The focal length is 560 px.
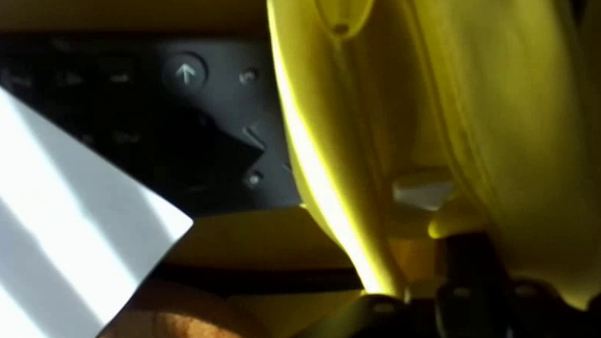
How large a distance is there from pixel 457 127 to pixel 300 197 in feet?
0.15

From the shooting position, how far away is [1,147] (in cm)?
11.9

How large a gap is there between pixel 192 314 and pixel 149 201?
0.04m

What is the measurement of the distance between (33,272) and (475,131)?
104 millimetres

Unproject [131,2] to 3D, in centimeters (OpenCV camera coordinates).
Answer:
(-4.1, -4.1, 14.6)

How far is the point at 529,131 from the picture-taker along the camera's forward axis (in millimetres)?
123

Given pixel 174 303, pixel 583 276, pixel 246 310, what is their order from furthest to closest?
pixel 246 310
pixel 174 303
pixel 583 276

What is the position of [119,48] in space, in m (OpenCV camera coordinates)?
(-0.037, -0.025, 0.124)

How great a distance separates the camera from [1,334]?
136 mm

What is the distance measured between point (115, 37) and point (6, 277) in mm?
58

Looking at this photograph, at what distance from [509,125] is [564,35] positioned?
0.02m

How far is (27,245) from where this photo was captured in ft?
0.42

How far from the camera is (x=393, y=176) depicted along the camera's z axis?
0.425 ft

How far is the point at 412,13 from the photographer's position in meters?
0.12

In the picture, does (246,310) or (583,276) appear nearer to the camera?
(583,276)

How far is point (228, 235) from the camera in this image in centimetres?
17.1

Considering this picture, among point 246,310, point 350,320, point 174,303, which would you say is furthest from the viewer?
point 246,310

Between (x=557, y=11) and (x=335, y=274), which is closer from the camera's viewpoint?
(x=557, y=11)

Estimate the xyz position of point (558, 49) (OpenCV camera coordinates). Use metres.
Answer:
(0.056, -0.026, 0.117)

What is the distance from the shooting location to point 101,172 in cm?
12.1

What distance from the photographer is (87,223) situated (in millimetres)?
125

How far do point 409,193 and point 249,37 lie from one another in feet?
0.17
